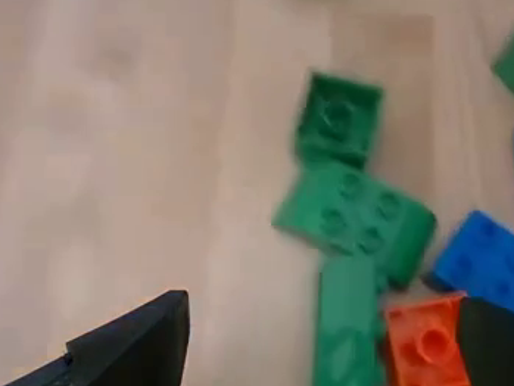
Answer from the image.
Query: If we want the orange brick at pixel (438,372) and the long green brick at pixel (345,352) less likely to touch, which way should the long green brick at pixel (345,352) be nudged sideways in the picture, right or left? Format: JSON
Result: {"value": "left"}
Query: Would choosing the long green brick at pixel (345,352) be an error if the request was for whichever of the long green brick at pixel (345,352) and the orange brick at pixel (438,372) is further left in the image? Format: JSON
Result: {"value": "no"}
